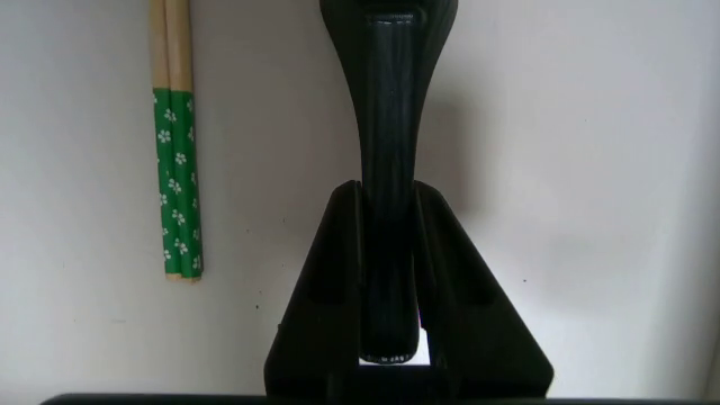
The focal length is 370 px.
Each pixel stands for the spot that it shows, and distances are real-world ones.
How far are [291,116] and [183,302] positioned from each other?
0.321 feet

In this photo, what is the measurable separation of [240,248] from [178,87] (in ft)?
0.234

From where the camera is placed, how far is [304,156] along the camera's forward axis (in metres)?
0.159

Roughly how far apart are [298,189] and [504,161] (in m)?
0.089

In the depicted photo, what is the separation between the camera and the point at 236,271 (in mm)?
167

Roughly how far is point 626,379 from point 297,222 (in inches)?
6.98

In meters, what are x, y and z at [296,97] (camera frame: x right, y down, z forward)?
(-0.026, -0.044, 0.154)

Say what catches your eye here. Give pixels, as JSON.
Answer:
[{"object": "black utensil", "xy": [387, 101]}]

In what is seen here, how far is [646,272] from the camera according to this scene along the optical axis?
171 millimetres

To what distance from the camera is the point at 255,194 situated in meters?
0.162

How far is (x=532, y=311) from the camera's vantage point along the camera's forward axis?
16.8 centimetres

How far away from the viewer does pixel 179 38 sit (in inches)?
5.65

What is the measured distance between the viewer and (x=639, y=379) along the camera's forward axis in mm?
178

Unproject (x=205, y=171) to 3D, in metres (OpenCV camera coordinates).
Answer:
(-0.066, -0.013, 0.159)

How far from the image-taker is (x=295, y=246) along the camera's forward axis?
6.50 inches
